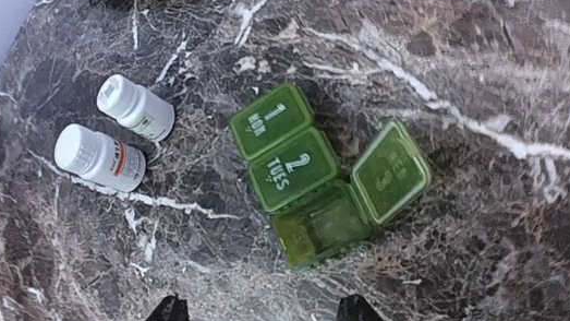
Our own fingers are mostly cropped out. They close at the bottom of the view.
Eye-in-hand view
The along-axis distance from the fingertips to the white cap at (76,152) works out to 114 millimeters.
The z-distance from the camera to the green pill organiser at (320,214) is 164 millimeters.
Relative to my fingers, the green pill organiser at (320,214) is on my right.
For the fingers to line up with the white cap at (76,152), the hand should shift 110 millimeters to the left.
